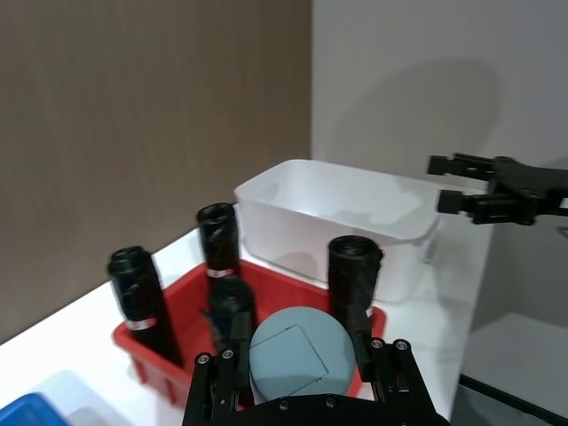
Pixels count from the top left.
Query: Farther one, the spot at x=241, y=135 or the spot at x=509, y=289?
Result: the spot at x=509, y=289
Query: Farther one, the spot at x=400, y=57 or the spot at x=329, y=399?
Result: the spot at x=400, y=57
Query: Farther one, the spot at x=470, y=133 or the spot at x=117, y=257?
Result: the spot at x=470, y=133
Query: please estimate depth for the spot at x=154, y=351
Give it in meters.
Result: 0.354 m
